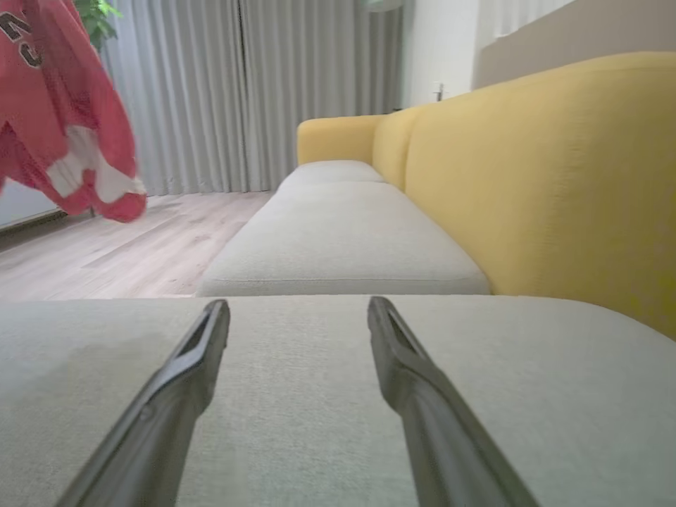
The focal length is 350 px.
Input: Does the camera see the surface at column 633, row 404 from a shorter distance than the surface at column 576, row 170?
Output: Yes.
Input: Farther one, the surface at column 103, row 368 or the surface at column 235, row 437?
Output: surface at column 103, row 368
Input: The surface at column 378, row 86 nearer to the lens than the surface at column 358, row 205?
Output: No.
Input: Estimate how far from the lens the surface at column 178, row 232 is. Report lengths in centimetres. Number only.
Output: 220.0
Input: Between the surface at column 378, row 86 and the surface at column 633, row 404, how far is it, in centimetres? Number only.
Output: 358.6
Input: how far apart the surface at column 358, row 205 and the surface at column 103, row 368
Report lengths in centimetres. Number only.
Output: 84.5
